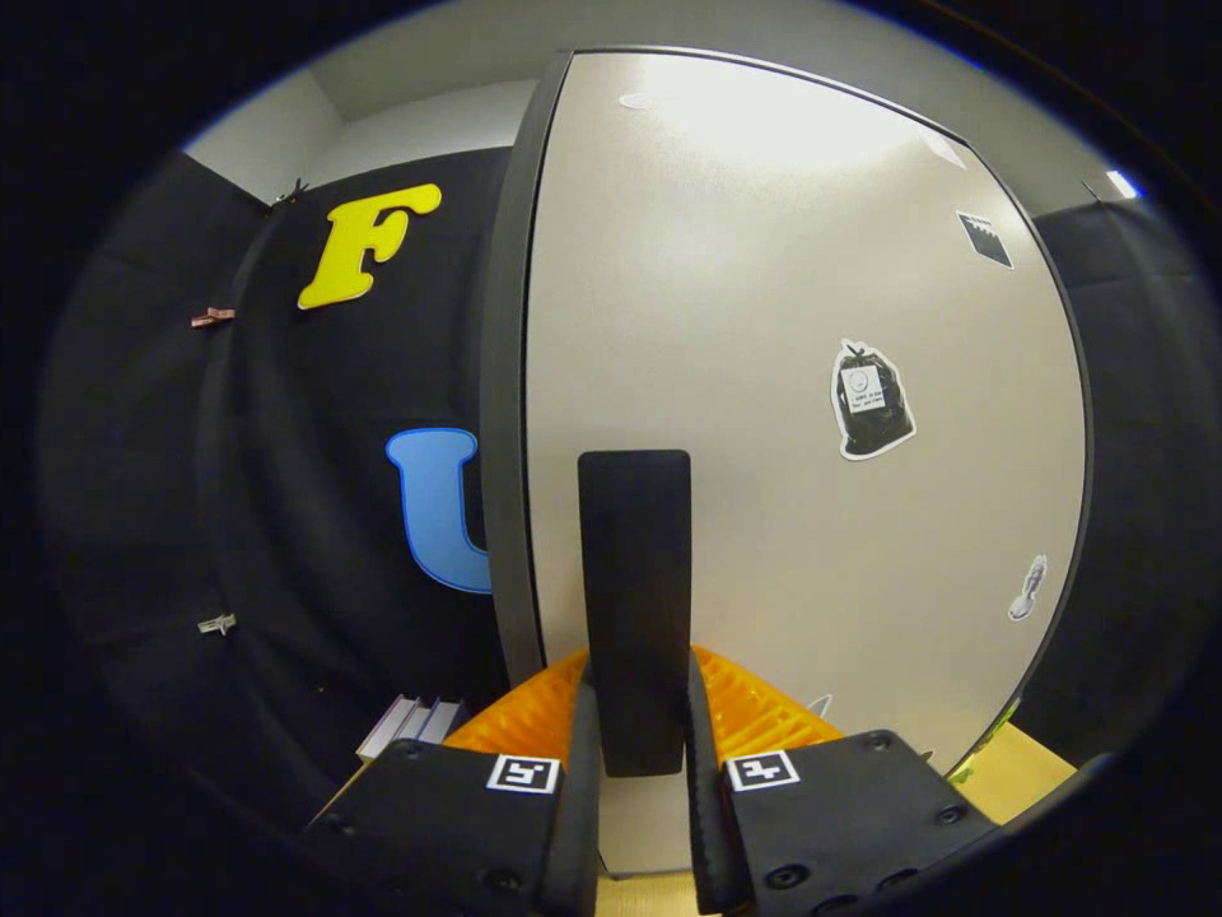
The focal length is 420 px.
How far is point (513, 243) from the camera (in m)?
0.138
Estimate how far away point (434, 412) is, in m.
0.566
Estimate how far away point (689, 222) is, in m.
0.141
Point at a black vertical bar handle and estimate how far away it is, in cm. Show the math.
Position in the image: (630, 482)
Edges: (587, 614), (689, 612)
Size in pixels = sqrt((689 - 587)^2 + (614 - 612)^2) = 102 px
Physical size ≈ 2.8 cm
Distance = focal length * physical size / size in pixels = 420 * 2.8 / 102 = 11.5 cm
